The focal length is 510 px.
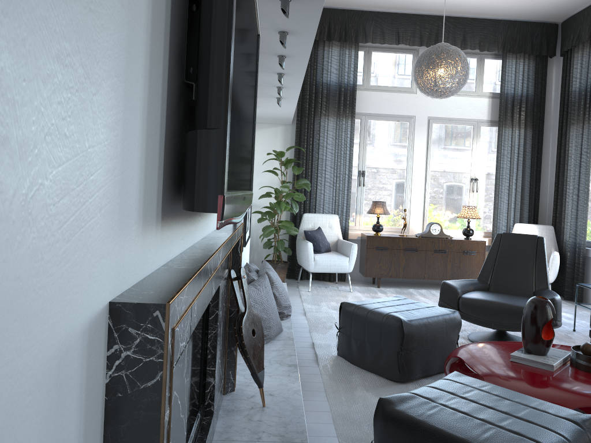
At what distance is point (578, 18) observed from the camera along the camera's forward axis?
5828 mm

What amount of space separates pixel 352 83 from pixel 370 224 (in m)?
1.74

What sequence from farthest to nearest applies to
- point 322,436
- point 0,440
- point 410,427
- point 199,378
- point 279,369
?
1. point 279,369
2. point 322,436
3. point 199,378
4. point 410,427
5. point 0,440

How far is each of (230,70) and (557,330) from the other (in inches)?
172

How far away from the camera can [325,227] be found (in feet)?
19.8

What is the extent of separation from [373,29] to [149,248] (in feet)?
19.0

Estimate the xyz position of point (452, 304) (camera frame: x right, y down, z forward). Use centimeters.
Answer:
(118, 78, 383)

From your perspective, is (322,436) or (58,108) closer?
(58,108)

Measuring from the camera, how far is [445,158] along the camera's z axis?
21.0 feet

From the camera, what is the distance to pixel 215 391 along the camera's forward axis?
188cm

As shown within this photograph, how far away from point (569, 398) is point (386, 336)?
106 centimetres

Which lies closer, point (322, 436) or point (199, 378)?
point (199, 378)

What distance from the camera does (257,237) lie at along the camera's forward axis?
631 centimetres

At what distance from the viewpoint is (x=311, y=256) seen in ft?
18.0

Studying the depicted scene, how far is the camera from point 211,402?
1856 mm

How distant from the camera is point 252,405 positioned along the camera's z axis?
2.18m

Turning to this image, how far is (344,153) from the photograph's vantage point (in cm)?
619

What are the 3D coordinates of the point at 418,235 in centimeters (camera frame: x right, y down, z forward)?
(144, 40, 598)

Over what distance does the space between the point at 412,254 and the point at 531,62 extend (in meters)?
2.82

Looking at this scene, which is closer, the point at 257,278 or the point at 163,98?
the point at 163,98

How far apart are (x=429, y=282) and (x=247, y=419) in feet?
15.6

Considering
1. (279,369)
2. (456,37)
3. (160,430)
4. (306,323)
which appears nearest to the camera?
(160,430)

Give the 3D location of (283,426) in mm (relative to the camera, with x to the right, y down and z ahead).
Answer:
(-49, 884, 2004)
